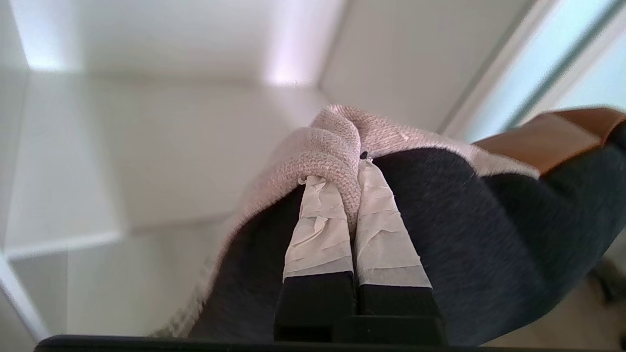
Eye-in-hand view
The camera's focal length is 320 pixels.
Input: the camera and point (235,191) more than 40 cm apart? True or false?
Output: true
